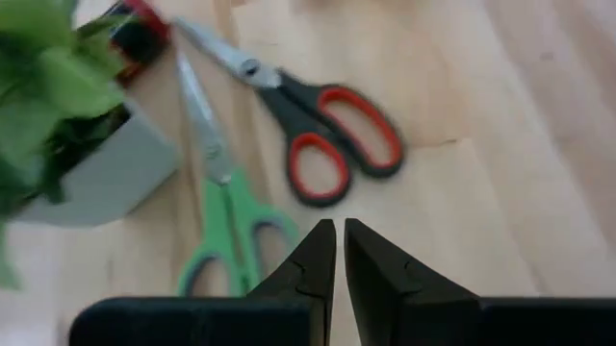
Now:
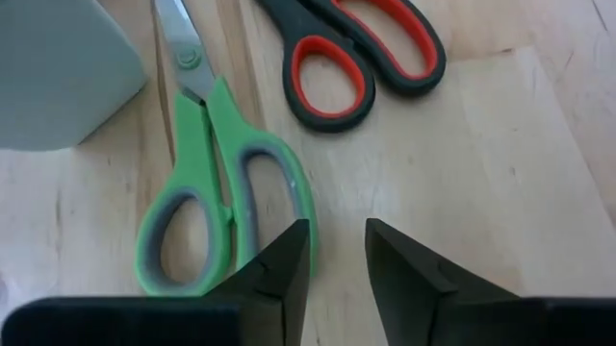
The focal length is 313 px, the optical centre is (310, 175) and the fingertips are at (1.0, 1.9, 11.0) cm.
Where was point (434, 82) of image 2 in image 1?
[397, 168]
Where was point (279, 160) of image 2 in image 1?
[281, 229]
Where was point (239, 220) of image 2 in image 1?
[251, 277]
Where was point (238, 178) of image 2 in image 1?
[250, 245]
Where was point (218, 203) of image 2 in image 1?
[236, 264]
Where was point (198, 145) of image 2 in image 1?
[219, 218]
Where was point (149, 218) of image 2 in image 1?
[184, 276]
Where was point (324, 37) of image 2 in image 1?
[316, 133]
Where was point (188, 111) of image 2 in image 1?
[211, 190]
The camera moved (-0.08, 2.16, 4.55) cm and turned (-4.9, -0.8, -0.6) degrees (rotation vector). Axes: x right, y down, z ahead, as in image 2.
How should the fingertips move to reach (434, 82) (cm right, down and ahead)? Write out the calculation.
Match in image 1: (397, 168)
Lens distortion: small
Corrected for the turn = (397, 168) rotated by (4.9, 0.8, 0.6) degrees = (402, 142)
Shift in y = 142 - 82 = 60 px
Pixels from centre = 142 - 175 = -33 px
Depth = (focal length * move down - pixels from centre * move ahead) / shift = (313 * 2.16 - (-33) * 4.55) / 60 = (676.08 - (-150.15)) / 60 = 826.23 / 60 = 13.8 cm
Right of the camera = (x - centre x) * depth / focal length = (434 - 310) * 13.8 / 313 = 5.5 cm
Down from the camera = (y - centre y) * depth / focal length = (82 - 175) * 13.8 / 313 = -4.1 cm
Offset = (right, down, depth) - fingertips = (5.5, -4.1, 13.8) - (1.0, 1.9, 11.0) = (4.5, -6.0, 2.8) cm
Is that point where the fingertips would close? no
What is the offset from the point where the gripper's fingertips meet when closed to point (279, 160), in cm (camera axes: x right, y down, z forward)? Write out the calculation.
Match in image 1: (281, 229)
Lens distortion: small
Corrected for the turn = (281, 229) rotated by (4.9, 0.8, 0.6) degrees = (285, 201)
Shift in y = 201 - 160 = 41 px
Pixels from centre = 201 - 175 = 26 px
Depth = (focal length * move down - pixels from centre * move ahead) / shift = (313 * 2.16 - 26 * 4.55) / 41 = (676.08 - 118.3) / 41 = 557.78 / 41 = 13.6 cm
Right of the camera = (x - centre x) * depth / focal length = (279 - 310) * 13.6 / 313 = -1.3 cm
Down from the camera = (y - centre y) * depth / focal length = (160 - 175) * 13.6 / 313 = -0.7 cm
Offset = (right, down, depth) - fingertips = (-1.3, -0.7, 13.6) - (1.0, 1.9, 11.0) = (-2.3, -2.6, 2.6) cm
Is that point where the fingertips would close? no
